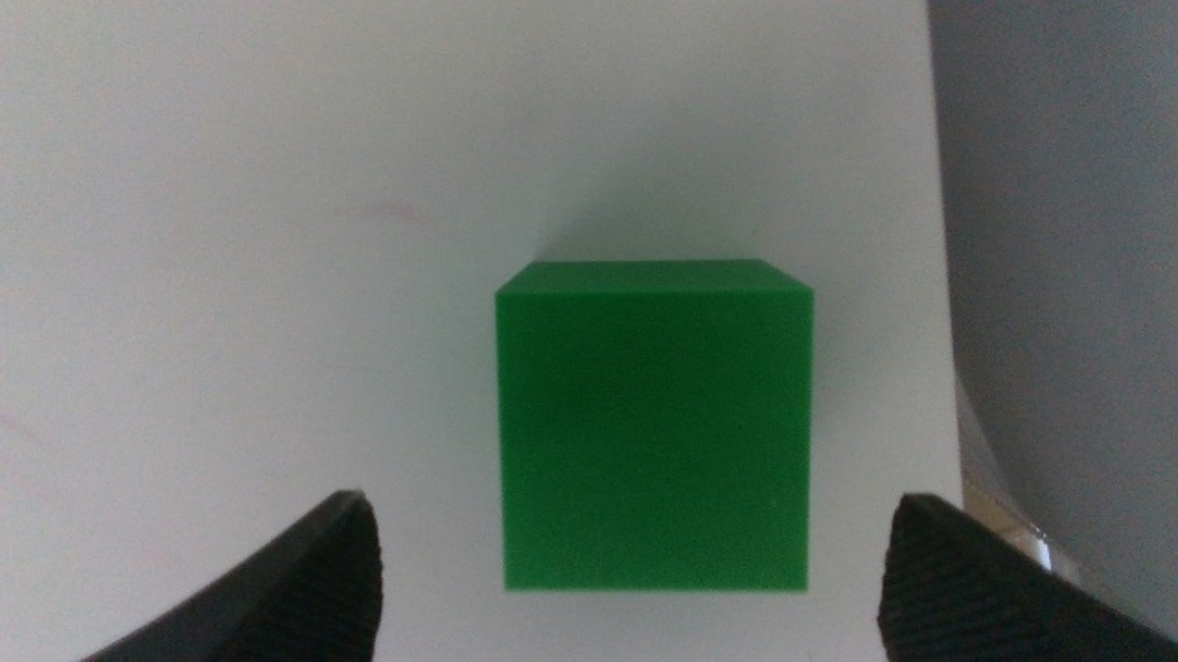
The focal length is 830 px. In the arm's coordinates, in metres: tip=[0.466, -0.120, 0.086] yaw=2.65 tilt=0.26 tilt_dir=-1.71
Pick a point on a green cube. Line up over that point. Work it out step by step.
Green cube: pixel (656, 348)
Where the gripper would land: (639, 516)
Offset right in the image ≈ 0.002 m
Offset up in the image ≈ 0.027 m
Image right, in the arm's axes = (cos(yaw), sin(yaw)) = (cos(2.65), sin(2.65)) = (-0.882, 0.472)
Image up, in the arm's axes = (-sin(yaw), cos(yaw)) = (-0.472, -0.882)
Move = offset right × image right + offset up × image up = 0.002 × (-0.882, 0.472) + 0.027 × (-0.472, -0.882) = (-0.015, -0.023) m
Target = tip + move = (0.466, -0.120) + (-0.015, -0.023) = (0.451, -0.143) m
Distance to move = √((-0.015)² + (-0.023)²) = 0.027 m
Lined up already (within 0.02 m)? 0.027 ≥ 0.02, so no
